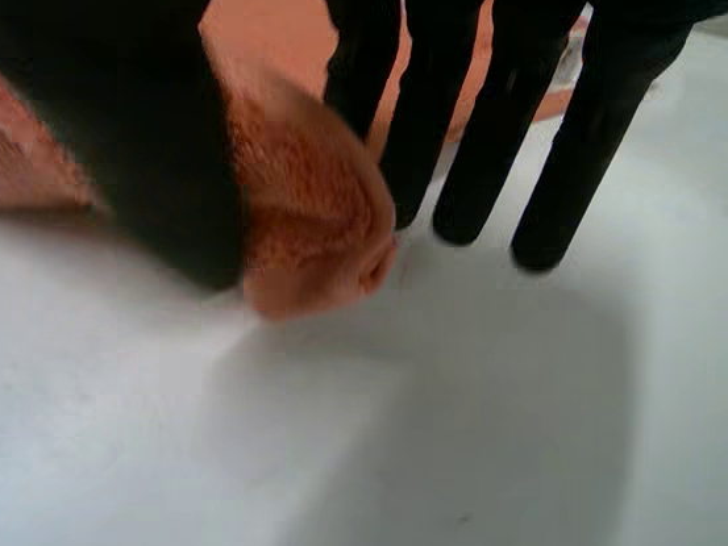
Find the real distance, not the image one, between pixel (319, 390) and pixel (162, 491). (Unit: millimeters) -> 43
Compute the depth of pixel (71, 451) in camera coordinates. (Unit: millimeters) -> 115
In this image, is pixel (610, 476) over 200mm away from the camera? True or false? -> false
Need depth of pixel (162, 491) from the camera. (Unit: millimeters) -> 109
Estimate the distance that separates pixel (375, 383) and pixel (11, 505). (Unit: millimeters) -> 84
